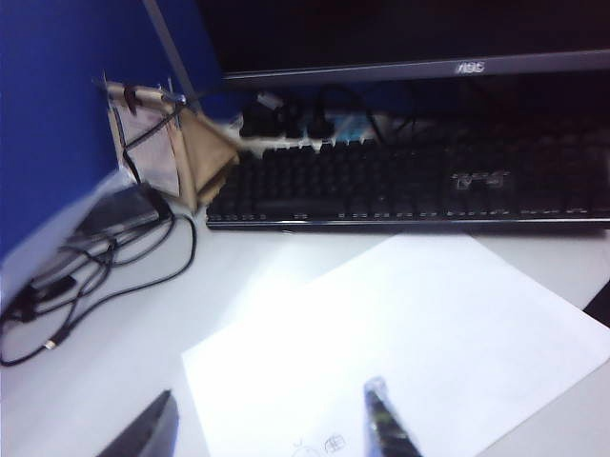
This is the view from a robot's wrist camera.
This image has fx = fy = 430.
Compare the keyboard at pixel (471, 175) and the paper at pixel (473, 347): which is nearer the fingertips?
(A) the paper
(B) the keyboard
A
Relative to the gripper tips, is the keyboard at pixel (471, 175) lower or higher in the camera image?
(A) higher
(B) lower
A
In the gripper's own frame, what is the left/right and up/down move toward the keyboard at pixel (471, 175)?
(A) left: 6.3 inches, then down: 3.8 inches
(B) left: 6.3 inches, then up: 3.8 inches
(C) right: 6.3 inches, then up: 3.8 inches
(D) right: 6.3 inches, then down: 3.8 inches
D
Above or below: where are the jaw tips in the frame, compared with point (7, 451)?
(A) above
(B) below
A
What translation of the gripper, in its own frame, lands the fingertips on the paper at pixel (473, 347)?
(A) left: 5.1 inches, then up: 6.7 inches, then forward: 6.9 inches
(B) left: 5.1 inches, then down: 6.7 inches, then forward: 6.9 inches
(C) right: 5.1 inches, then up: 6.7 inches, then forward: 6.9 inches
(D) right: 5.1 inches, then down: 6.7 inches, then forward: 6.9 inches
D
